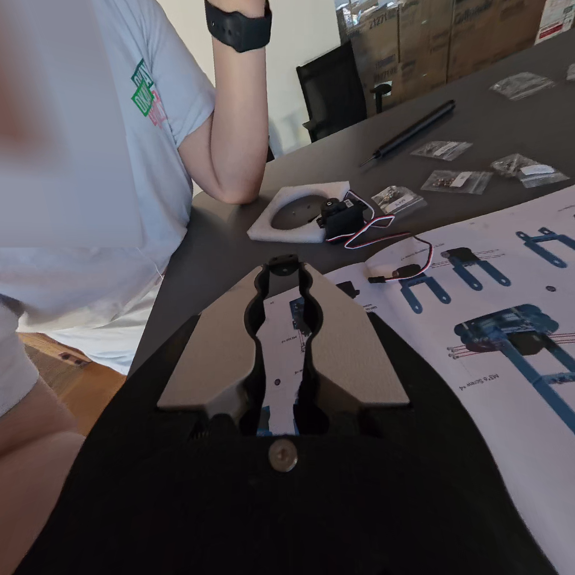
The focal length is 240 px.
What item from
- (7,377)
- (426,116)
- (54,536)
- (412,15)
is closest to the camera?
(54,536)

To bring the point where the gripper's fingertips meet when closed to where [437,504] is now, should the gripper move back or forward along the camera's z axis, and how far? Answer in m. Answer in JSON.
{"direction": "back", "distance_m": 0.110}

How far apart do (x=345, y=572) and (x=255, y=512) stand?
16 millimetres

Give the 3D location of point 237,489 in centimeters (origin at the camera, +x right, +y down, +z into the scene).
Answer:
(-0.9, 3.8, 4.5)

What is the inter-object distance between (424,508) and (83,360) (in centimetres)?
266.9

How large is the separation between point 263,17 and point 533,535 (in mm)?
428

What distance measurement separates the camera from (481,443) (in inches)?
2.19

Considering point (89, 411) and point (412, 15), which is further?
point (412, 15)

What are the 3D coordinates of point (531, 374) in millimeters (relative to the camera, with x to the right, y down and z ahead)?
(138, 49, 136)

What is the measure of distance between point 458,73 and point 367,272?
3.031 meters

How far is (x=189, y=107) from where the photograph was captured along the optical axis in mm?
354

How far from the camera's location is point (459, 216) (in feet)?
0.804

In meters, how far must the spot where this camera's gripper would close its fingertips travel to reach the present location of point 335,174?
0.306

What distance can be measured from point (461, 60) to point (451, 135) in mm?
2760

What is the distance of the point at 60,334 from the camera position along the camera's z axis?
0.342m

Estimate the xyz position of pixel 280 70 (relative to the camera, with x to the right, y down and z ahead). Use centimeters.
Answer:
(-5.4, -172.5, 192.1)

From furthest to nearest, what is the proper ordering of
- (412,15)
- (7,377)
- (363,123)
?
(412,15), (363,123), (7,377)

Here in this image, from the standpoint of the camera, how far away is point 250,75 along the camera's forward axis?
0.963ft

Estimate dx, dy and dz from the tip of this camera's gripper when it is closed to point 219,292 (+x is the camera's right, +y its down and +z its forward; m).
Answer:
(-0.085, 0.020, 0.152)

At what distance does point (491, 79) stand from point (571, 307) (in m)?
0.473

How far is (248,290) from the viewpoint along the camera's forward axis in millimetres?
109

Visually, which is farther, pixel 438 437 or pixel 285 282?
pixel 285 282

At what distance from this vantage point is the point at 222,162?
37.7cm

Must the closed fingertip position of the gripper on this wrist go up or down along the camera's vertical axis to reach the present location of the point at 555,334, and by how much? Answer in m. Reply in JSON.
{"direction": "down", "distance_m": 0.041}

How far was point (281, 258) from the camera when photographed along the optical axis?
0.499 ft

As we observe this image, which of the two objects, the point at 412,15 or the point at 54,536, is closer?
the point at 54,536

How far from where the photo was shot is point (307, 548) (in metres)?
0.039
